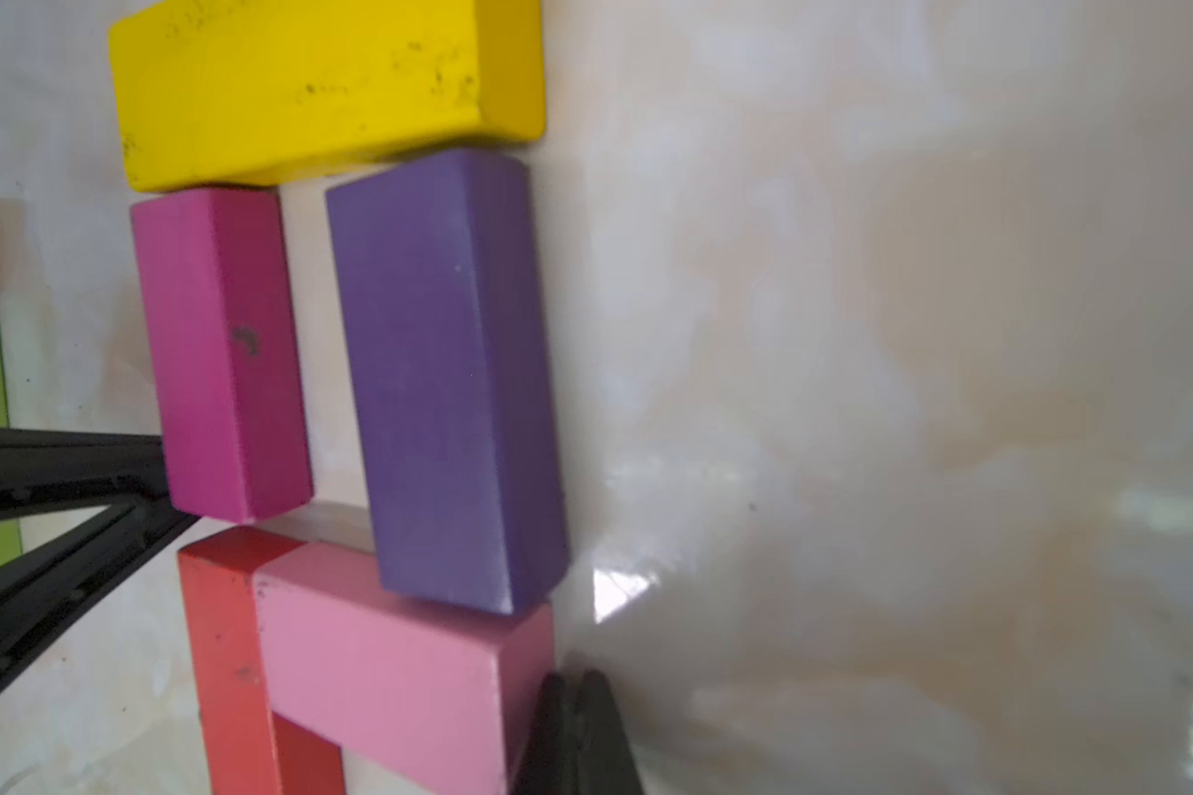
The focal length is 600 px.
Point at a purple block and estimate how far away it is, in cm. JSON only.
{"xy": [436, 255], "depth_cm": 8.3}
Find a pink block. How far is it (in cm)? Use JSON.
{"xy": [205, 236], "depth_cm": 11.1}
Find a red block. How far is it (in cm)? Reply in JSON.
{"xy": [276, 767], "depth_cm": 12.2}
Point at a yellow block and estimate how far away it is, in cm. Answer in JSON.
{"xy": [359, 49], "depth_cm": 8.5}
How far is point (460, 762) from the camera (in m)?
0.094
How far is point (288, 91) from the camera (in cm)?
9.4
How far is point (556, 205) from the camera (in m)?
0.091
